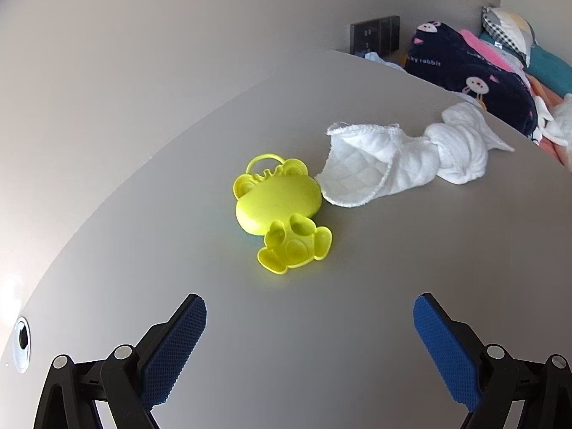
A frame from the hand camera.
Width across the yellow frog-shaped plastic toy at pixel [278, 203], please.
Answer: roughly 5.2 cm
